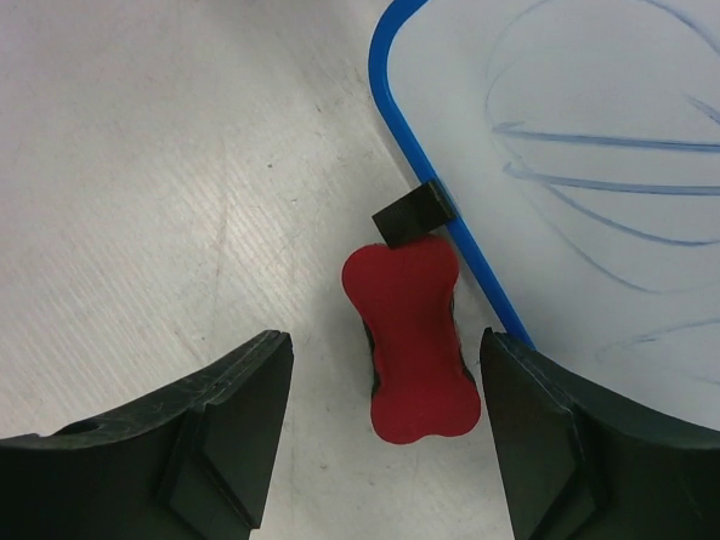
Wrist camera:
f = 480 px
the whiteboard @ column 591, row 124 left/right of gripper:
Right.
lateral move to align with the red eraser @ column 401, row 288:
Right by 0.8 centimeters.
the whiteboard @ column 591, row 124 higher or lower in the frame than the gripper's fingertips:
Higher.
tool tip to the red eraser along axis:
1.8 centimeters.
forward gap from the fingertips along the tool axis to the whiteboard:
1.9 centimeters.
